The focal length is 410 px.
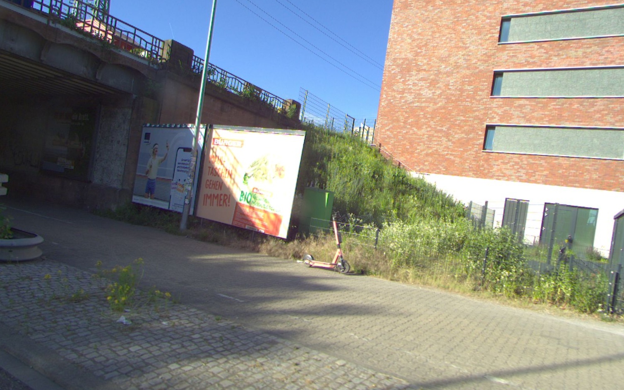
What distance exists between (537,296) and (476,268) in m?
1.31

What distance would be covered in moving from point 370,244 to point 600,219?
16041 millimetres

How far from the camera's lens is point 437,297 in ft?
23.3

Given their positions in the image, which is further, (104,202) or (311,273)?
(104,202)

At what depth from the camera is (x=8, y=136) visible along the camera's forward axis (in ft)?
68.3

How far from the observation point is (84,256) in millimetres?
7635

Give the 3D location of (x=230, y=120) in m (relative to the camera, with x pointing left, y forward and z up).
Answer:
(3.51, 18.39, 3.10)

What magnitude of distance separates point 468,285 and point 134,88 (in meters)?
13.3

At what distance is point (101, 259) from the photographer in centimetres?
744

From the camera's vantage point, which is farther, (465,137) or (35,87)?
(465,137)

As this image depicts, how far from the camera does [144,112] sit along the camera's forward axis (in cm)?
1514

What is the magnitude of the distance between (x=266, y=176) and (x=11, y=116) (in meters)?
16.5

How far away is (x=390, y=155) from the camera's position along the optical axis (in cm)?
2613

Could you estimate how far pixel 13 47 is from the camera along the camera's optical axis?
1254 cm

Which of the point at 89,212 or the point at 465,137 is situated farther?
the point at 465,137

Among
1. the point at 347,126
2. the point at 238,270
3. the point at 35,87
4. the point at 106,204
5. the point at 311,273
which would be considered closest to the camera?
the point at 238,270

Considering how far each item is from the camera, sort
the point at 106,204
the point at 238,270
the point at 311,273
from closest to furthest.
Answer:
the point at 238,270
the point at 311,273
the point at 106,204

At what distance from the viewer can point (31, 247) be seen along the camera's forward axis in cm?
649

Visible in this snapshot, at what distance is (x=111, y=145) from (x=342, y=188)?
878 centimetres

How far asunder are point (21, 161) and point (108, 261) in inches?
630

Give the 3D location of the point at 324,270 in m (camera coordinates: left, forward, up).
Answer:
(-0.28, 8.71, -1.57)

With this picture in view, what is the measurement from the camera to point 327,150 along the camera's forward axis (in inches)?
773

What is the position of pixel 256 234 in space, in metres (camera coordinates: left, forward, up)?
(1.53, 11.65, -1.09)
